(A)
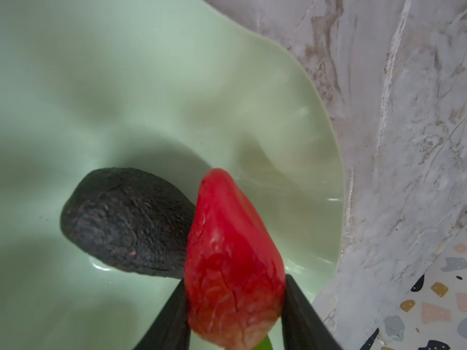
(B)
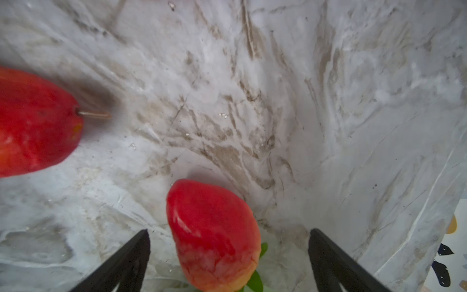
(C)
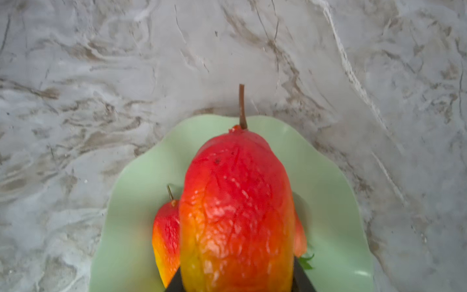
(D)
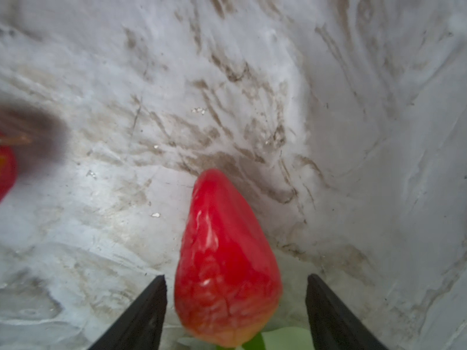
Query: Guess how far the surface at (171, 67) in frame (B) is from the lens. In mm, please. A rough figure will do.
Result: 98
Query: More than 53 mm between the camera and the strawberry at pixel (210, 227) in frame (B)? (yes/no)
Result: yes
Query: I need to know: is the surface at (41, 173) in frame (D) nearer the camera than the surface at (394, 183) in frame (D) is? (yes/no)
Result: yes
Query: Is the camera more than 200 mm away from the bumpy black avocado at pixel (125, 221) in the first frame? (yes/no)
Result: no
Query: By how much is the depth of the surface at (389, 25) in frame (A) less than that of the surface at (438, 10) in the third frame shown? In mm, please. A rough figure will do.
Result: 141
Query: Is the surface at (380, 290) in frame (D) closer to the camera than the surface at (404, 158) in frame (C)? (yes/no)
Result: yes
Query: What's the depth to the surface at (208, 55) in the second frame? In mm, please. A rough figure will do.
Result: 102
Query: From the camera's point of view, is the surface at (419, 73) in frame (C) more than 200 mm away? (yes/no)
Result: yes
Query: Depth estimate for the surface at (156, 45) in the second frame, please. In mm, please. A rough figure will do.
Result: 93
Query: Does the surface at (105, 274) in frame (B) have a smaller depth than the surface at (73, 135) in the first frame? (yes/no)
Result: yes
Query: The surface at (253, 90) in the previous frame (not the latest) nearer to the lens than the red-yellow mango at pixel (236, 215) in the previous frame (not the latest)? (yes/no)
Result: no
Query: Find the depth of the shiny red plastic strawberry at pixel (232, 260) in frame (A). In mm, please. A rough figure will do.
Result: 75
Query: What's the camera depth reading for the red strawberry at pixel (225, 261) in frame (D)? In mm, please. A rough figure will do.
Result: 83
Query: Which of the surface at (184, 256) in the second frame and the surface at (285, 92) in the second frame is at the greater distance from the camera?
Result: surface at (285, 92) in the second frame
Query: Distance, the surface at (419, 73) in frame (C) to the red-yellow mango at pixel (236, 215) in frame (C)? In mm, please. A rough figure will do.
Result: 348
